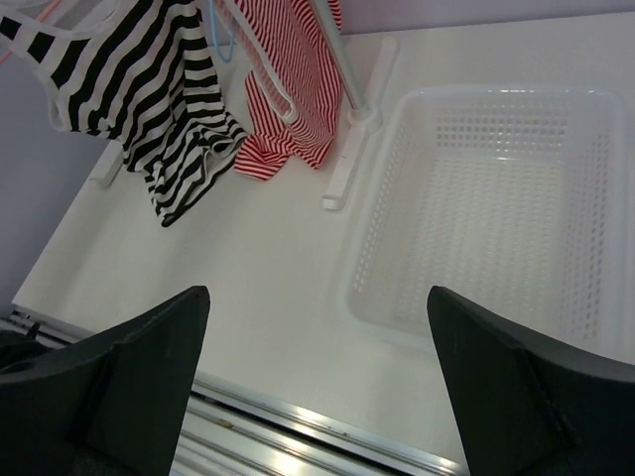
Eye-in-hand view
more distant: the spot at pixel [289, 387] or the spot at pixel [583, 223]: The spot at pixel [289, 387]
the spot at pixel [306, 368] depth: 52.0 cm
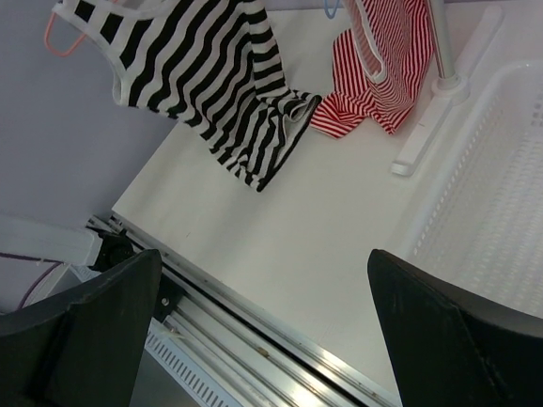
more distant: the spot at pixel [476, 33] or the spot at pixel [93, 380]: The spot at pixel [476, 33]
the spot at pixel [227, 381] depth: 53.8 cm
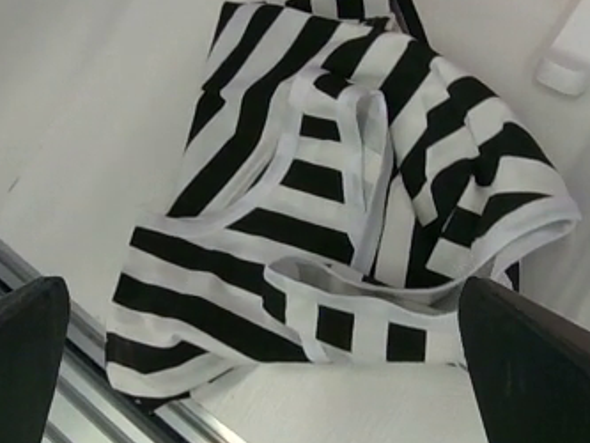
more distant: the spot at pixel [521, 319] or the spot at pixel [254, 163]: The spot at pixel [254, 163]
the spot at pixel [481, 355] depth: 14.0 cm
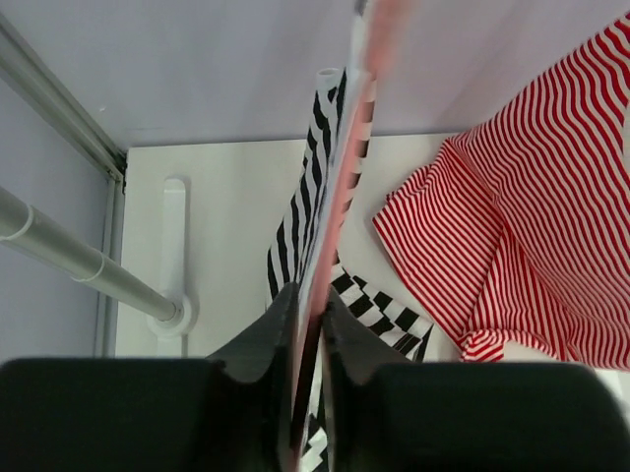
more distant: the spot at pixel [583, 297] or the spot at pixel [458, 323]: The spot at pixel [458, 323]
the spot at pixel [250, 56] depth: 41.2 cm
